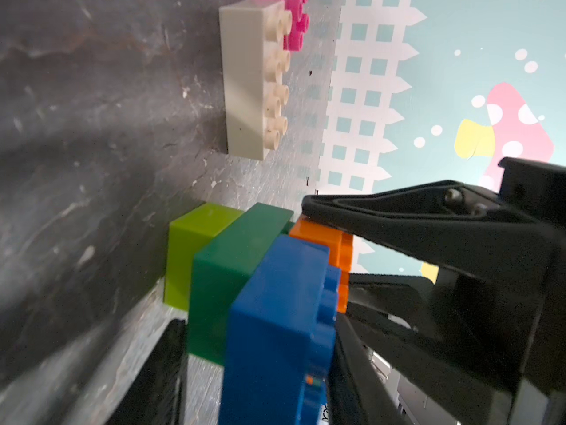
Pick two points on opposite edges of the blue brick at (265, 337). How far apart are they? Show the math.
Actual span ≈ 2.7 cm
Edges: (227, 334), (333, 345)
Apparent span = √((333 - 227)² + (345 - 334)²) = 107 px
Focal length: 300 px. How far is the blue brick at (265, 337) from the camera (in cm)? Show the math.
Distance = focal length · actual span / apparent span = 300 · 2.7 / 107 = 7.6 cm
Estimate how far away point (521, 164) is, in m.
0.14
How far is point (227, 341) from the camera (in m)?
0.08
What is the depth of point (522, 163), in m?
0.13
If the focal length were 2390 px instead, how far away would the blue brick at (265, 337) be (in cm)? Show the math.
Distance = focal length · actual span / apparent span = 2390 · 2.7 / 107 = 60.3 cm
